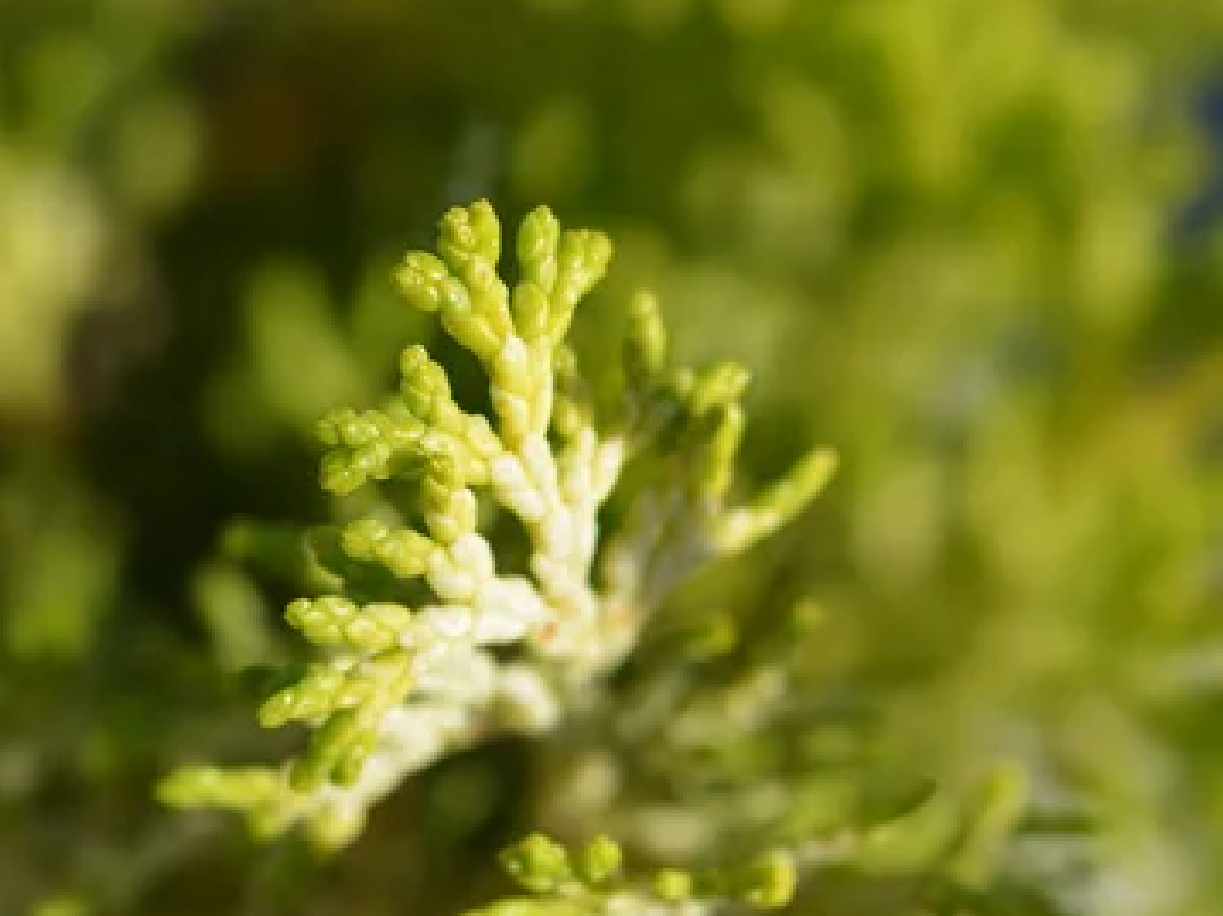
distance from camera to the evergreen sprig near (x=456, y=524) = 0.132 m
